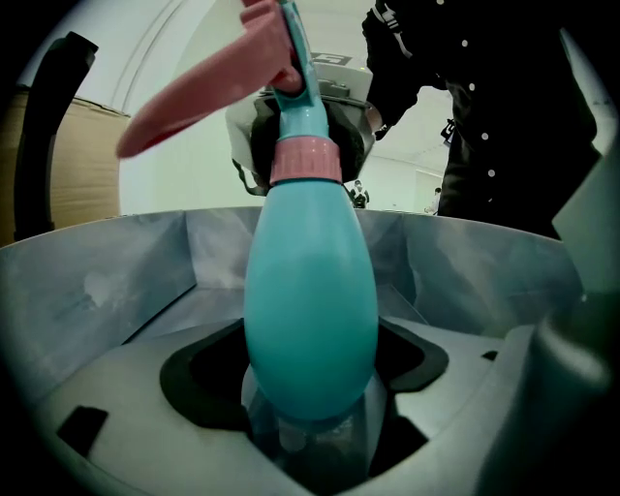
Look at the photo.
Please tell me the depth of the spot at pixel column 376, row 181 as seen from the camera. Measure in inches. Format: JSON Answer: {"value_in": 136.6}
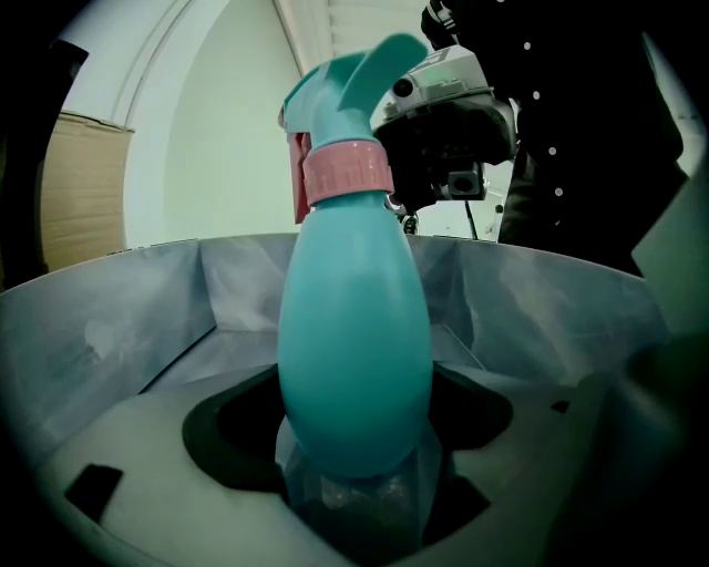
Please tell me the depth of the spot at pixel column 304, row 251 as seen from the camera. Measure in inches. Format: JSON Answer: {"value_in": 2.5}
